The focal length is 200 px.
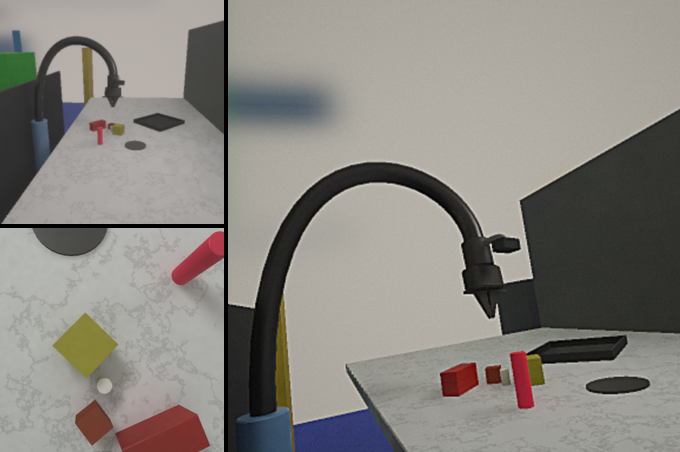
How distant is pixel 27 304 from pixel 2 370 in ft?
0.276

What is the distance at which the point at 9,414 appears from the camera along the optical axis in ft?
0.752

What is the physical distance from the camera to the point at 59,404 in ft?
0.782

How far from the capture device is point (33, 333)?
0.239 metres

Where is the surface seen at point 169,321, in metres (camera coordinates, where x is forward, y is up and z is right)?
(0.266, 0.024, 0.074)

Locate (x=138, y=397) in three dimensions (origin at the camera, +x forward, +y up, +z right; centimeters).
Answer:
(25.3, -7.0, 3.3)

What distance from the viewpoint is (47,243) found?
9.65 inches

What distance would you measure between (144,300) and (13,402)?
0.202 m

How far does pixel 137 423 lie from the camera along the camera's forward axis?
9.87 inches

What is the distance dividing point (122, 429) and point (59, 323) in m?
0.150

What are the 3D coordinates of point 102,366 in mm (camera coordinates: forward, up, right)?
(249, -33, -12)

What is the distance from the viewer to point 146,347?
0.259 meters

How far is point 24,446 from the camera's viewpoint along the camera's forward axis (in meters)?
0.229

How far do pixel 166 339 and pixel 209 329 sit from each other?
0.062 m

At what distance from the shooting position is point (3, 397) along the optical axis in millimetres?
230

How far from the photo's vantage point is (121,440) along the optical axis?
0.728 feet
